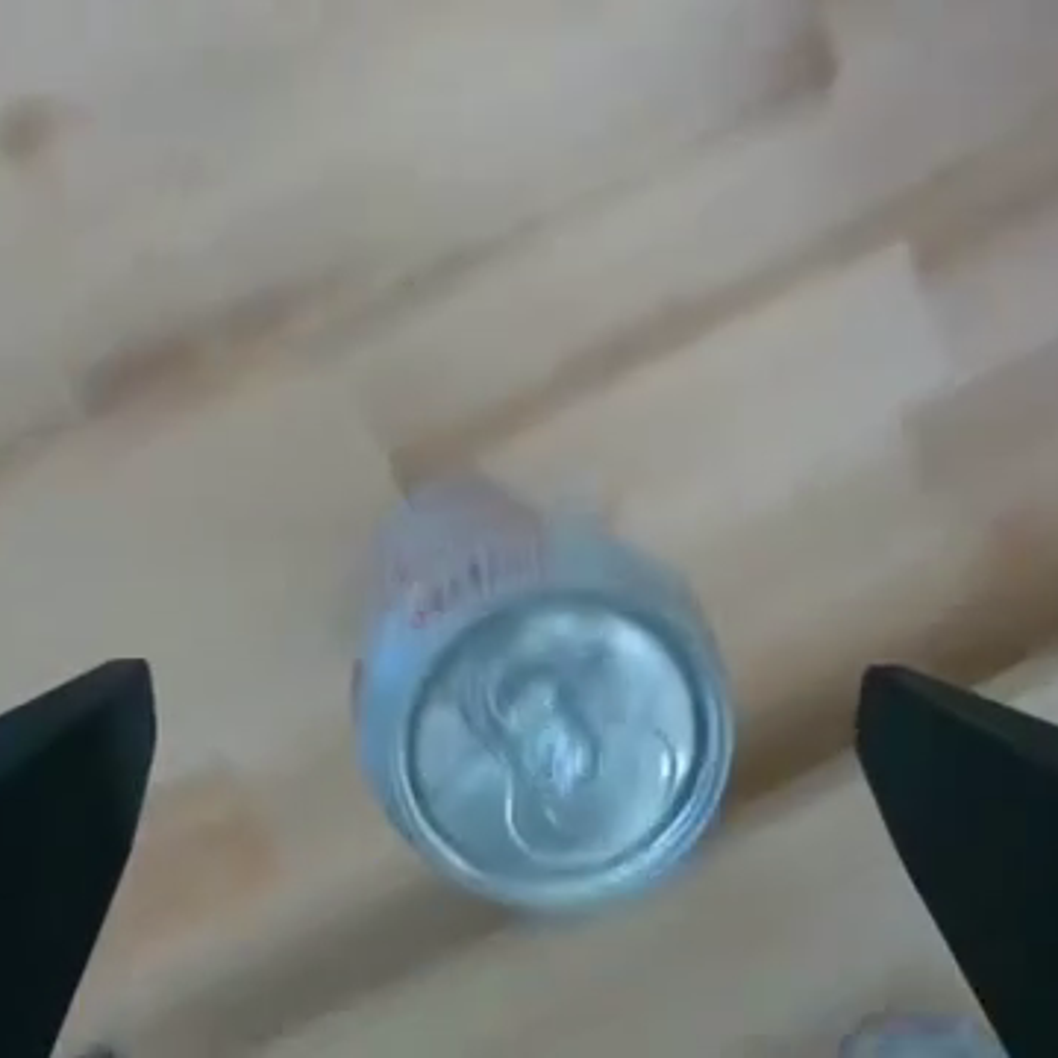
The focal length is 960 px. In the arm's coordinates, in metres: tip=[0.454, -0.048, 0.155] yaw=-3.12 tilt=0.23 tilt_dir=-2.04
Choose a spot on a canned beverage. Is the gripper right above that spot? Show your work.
Canned beverage: at (542, 680)
Where the gripper would land: (462, 624)
Error right in the picture ~ 0.012 m
Error up in the picture ~ -0.009 m
Picture right, in the arm's axes = (cos(yaw), sin(yaw)) = (cos(-3.12), sin(-3.12)) = (-1.000, -0.022)
Picture up, in the arm's axes = (-sin(yaw), cos(yaw)) = (0.022, -1.000)
Move = error right * picture right + error up * picture up = 0.012 * (-1.000, -0.022) + (-0.009) * (0.022, -1.000) = (-0.012, 0.009) m
Goal = tip + move = (0.454, -0.048) + (-0.012, 0.009) = (0.442, -0.039) m
Length of the move = sqrt((-0.012)**2 + 0.009**2) = 0.015 m
Lined up (within 0.02 m)? 0.015 < 0.02, so yes
